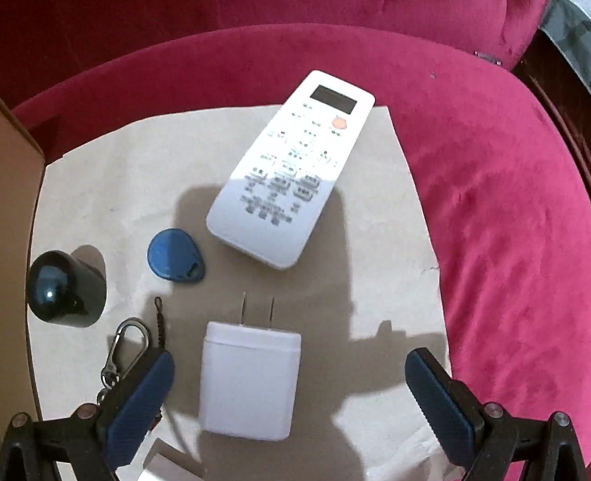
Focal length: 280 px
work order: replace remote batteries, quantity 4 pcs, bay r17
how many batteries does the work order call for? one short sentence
it calls for 4 pcs.
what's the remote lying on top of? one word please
paper
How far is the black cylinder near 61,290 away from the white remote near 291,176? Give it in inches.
~5.0 inches
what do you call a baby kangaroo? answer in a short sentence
a baby kangaroo is called a joey.
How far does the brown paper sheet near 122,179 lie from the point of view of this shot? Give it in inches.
~5.9 inches
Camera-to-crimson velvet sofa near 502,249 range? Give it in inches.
~6.3 inches
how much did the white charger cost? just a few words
can't tell from the photo
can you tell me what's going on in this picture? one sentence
a gripper is hovering over a few small items, like a plug and a remote, laid out on a sheet on a red velvety seat.
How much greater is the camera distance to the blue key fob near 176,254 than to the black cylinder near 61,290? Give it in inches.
~1.5 inches
